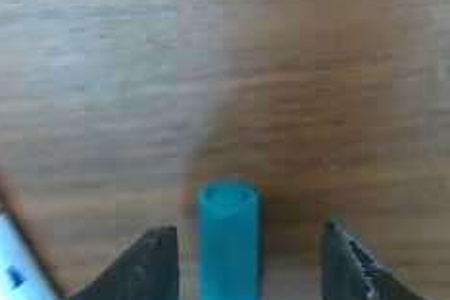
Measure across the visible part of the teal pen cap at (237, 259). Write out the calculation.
Real size ≈ 1.2 cm
Edge pixels: (199, 259), (258, 259)
Size in the image = 258 − 199 = 59 px
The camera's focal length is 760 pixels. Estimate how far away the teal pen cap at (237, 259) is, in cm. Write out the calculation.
Depth = focal length × real size ÷ size in the image = 760 × 1.2 ÷ 59 = 15.5 cm
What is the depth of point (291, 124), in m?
0.15
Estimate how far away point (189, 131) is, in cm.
15.3
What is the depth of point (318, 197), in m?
0.16
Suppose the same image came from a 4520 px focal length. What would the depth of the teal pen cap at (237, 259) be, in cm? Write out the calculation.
Depth = focal length × real size ÷ size in the image = 4520 × 1.2 ÷ 59 = 91.9 cm
